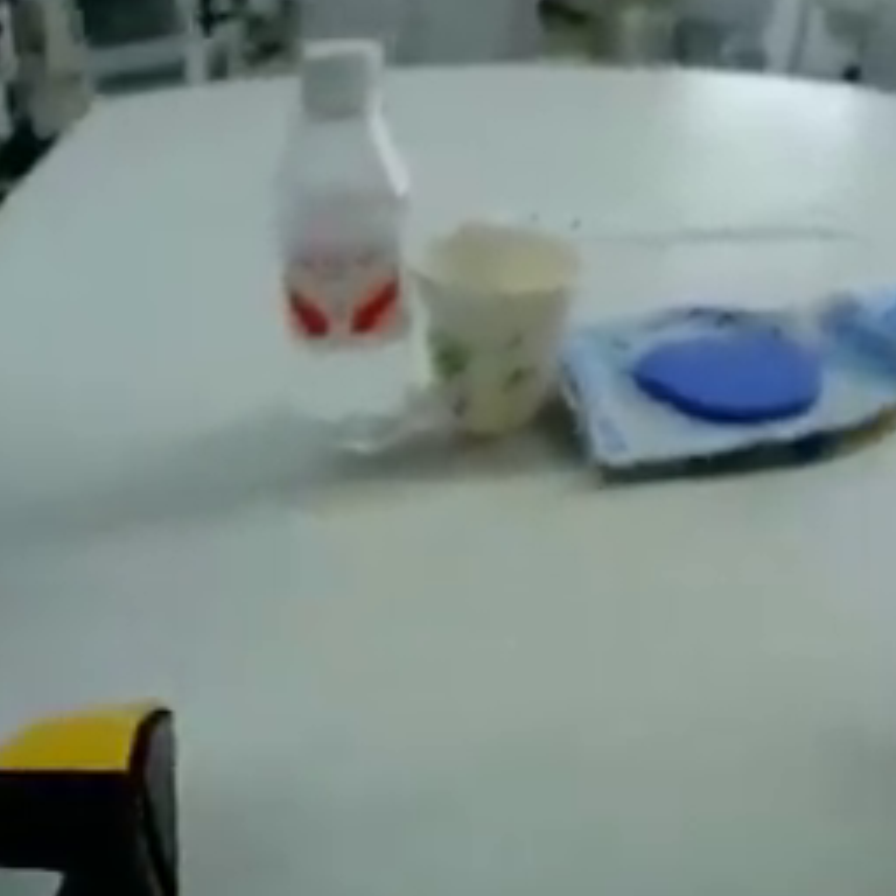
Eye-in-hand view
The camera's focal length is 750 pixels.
Width-wise, the paper cup at 491,267 comes in at 5.7cm.
Of the plastic bottle at 344,190 and the paper cup at 491,267, the more distant from the viewpoint is the paper cup.
The real-world length of the paper cup at 491,267 comes to approximately 9.5cm.
